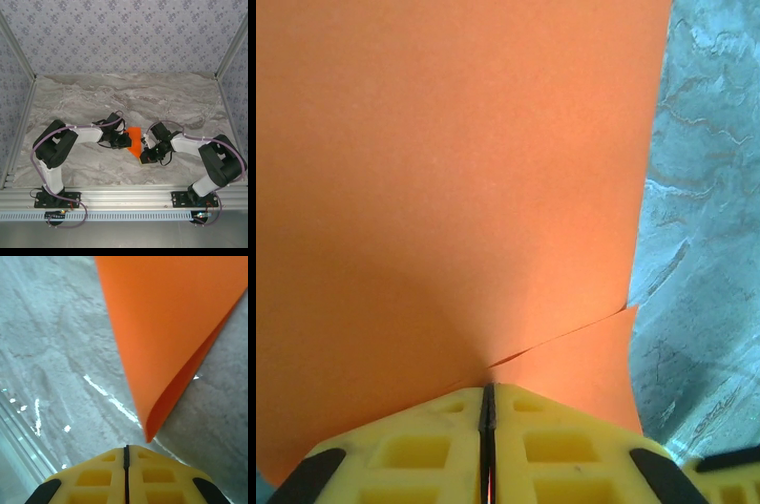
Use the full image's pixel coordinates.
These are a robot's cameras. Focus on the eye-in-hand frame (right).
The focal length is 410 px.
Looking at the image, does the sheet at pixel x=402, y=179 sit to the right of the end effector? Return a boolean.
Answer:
false
